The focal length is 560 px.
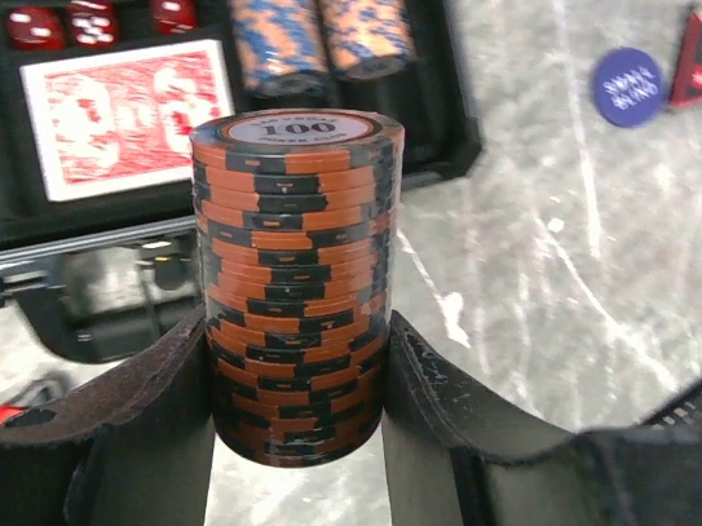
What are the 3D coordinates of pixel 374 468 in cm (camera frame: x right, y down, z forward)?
(1.3, 11.7, 32.1)

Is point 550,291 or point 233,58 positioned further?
point 550,291

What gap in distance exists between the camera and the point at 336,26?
268 millimetres

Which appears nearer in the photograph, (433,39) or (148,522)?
(148,522)

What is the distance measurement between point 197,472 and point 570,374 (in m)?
0.29

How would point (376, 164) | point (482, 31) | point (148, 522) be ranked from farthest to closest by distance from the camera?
point (482, 31), point (376, 164), point (148, 522)

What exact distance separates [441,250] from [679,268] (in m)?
0.16

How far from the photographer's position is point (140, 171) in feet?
0.86

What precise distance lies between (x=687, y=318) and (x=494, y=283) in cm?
13.2

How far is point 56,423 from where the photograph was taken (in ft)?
0.23

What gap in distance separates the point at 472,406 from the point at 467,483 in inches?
1.34

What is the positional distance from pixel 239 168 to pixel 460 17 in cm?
27.6

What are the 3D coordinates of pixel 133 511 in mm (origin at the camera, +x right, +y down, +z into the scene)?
(-27, 31, 69)

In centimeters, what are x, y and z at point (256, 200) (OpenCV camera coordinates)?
(-1.6, -1.0, 9.1)

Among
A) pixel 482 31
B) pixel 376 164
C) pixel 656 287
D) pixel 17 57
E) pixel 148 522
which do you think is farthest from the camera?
pixel 656 287

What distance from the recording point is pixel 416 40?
11.01 inches

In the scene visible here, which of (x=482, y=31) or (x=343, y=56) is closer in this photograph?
(x=343, y=56)

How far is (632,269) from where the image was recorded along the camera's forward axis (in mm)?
349

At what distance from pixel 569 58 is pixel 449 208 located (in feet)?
0.39

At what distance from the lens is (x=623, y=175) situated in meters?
0.34

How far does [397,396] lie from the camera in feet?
0.33

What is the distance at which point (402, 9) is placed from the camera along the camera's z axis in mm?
273

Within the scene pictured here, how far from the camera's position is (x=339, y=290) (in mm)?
100
